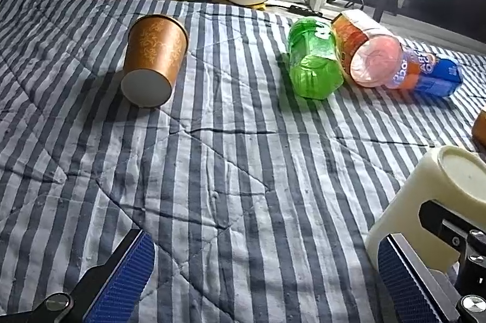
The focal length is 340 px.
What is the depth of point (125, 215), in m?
0.237
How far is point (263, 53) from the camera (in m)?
0.470
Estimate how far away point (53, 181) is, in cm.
24.0
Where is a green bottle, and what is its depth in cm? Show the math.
Pixel: (314, 69)
Edge pixels: (289, 63), (336, 53)
Size in pixels = √((336 - 289)² + (63 - 53)²) = 48 px
True size ≈ 5.8 cm
Depth = focal length · true size / size in pixels = 340 · 5.8 / 48 = 41.1 cm
